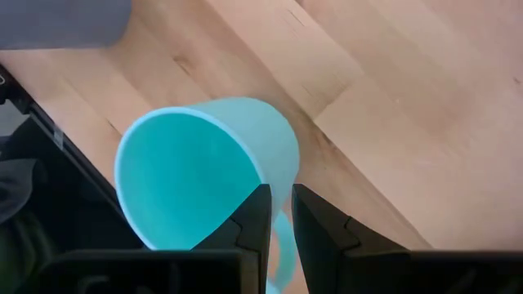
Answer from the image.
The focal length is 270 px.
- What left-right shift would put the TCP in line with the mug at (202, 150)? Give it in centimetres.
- 5.2 cm to the left or so.
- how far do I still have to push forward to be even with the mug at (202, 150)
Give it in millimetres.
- 79 mm.
